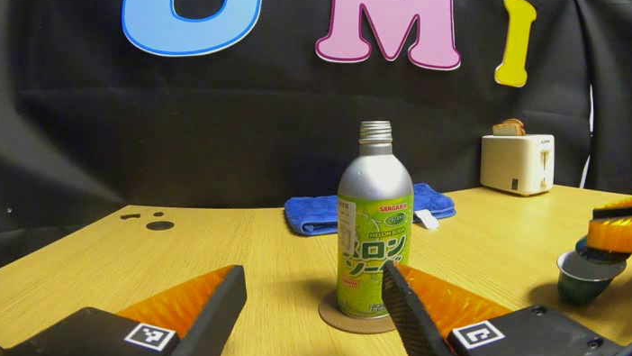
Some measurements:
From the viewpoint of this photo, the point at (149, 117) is 43.5 centimetres away.
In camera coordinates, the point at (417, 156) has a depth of 53.6 centimetres.
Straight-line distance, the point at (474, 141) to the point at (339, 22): 40.0 centimetres.
